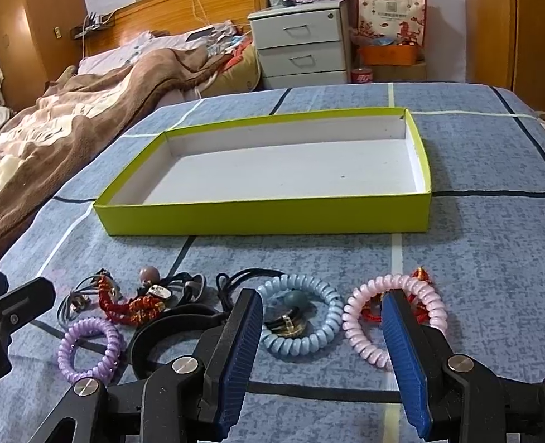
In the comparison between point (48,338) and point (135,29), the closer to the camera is point (48,338).
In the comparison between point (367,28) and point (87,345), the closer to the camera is point (87,345).
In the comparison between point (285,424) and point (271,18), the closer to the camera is point (285,424).
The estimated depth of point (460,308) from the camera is 6.5 inches.
